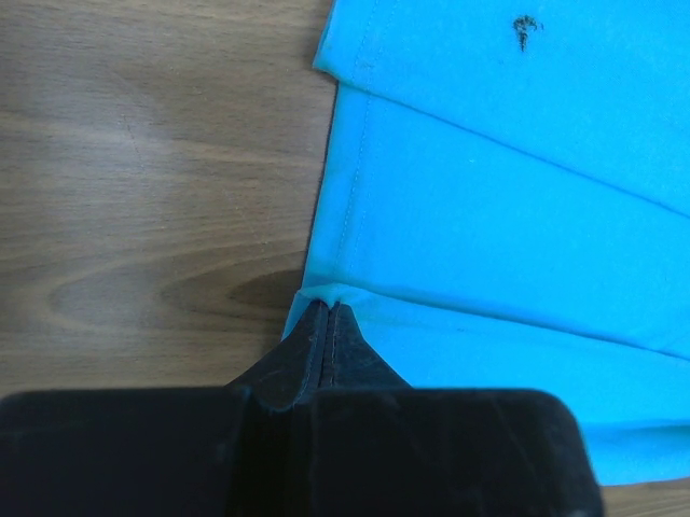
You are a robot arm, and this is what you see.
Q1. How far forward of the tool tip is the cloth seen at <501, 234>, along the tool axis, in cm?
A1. ~4.0 centimetres

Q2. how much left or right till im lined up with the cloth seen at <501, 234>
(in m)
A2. right 0.071 metres

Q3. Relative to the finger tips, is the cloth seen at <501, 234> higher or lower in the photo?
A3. higher

